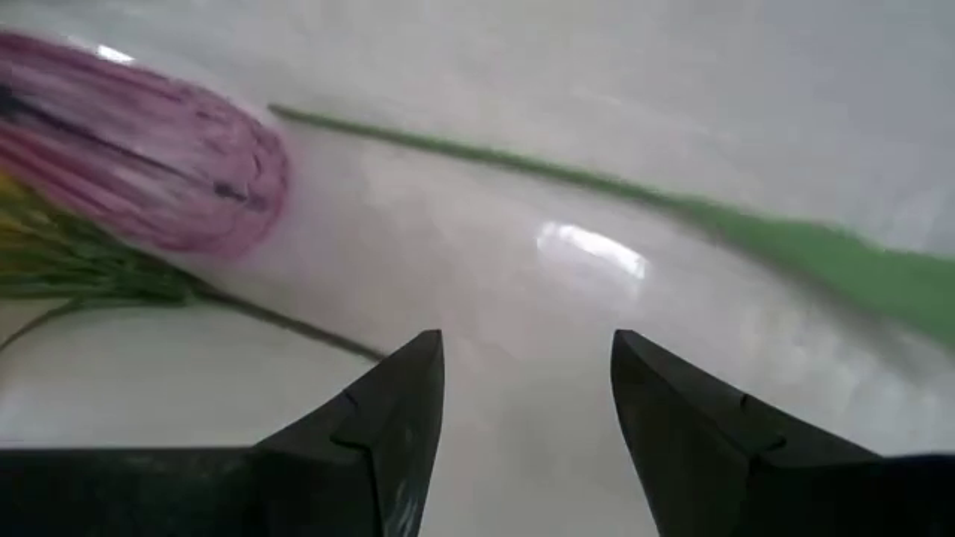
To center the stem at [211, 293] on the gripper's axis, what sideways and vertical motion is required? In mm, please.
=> Move 134 millimetres to the left and 29 millimetres down.
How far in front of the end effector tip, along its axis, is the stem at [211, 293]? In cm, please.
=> Roughly 10.2 centimetres.
